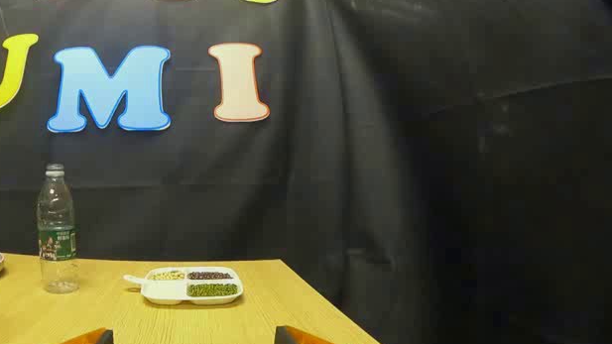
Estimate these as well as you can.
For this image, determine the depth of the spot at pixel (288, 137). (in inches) Around 34in.
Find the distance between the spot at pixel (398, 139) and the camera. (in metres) It's roughly 0.83m from the lens.
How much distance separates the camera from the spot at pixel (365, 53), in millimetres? Around 890mm.
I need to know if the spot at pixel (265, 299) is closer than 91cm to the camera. Yes
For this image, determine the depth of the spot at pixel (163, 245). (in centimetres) I'd say 74cm.
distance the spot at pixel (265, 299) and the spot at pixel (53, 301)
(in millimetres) They're about 311mm apart.
